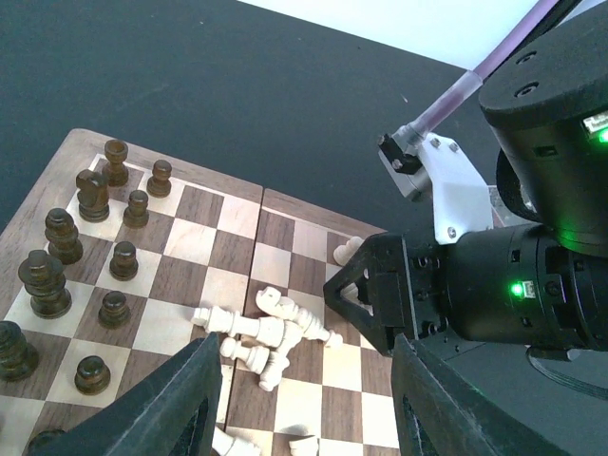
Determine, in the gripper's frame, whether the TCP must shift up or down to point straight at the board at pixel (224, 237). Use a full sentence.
In the gripper's own frame, pointing straight at the board at pixel (224, 237) requires the gripper to move down.
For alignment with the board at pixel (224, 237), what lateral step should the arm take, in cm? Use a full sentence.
The TCP must translate sideways to align with the board at pixel (224, 237), by 6.0cm to the left.
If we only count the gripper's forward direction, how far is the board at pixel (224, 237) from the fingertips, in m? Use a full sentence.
Along the gripper's pointing direction, the board at pixel (224, 237) lies ahead of the fingertips by 0.163m.
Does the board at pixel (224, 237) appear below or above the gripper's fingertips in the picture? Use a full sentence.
The board at pixel (224, 237) appears above the gripper's fingertips in the picture.
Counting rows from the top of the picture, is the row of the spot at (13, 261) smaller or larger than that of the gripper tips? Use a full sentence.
The row number is smaller for the spot at (13, 261).
